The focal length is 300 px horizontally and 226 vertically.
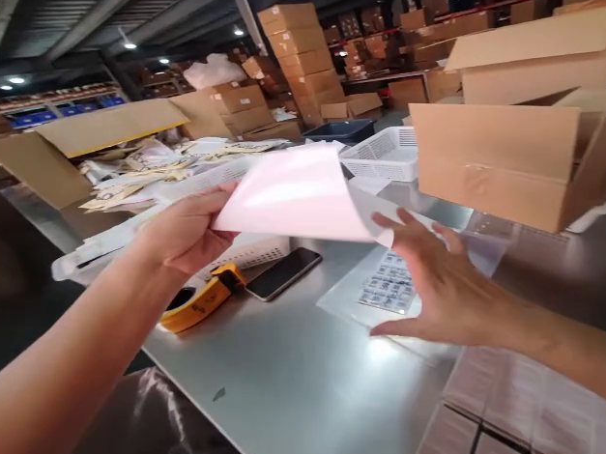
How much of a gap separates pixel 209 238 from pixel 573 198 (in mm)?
451

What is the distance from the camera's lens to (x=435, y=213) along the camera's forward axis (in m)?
0.953

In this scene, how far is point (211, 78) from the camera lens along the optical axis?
14.373 feet

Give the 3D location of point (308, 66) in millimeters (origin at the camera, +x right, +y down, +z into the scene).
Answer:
(41, -2952, 3806)

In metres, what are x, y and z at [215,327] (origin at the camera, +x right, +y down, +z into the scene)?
(-0.177, 0.269, 0.759)

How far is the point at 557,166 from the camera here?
0.329 m

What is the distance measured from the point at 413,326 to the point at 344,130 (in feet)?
7.238

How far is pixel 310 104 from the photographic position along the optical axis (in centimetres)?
422.3

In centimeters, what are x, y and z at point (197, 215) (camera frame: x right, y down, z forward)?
(-8.3, -1.5, 26.3)

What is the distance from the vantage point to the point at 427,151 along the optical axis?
497mm

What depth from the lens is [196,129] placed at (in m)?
2.088

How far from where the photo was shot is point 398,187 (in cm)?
93.2

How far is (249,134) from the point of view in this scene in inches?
174.69

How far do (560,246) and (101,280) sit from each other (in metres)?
0.732

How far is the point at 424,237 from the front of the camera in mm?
274
